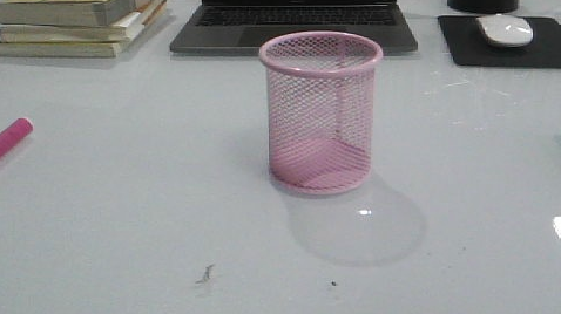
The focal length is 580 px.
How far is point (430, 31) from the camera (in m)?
0.792
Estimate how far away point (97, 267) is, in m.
0.355
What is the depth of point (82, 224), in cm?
39.5
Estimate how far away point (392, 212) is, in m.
0.405
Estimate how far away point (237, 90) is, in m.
0.609
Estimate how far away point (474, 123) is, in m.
0.530
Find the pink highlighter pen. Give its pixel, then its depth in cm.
(24, 127), 49.7 cm
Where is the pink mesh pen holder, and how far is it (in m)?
(322, 84), 0.385 m
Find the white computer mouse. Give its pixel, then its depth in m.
(499, 31), 0.705 m
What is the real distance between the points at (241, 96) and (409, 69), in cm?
19.7
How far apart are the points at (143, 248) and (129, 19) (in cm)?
42.6
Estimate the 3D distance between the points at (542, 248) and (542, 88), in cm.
28.3
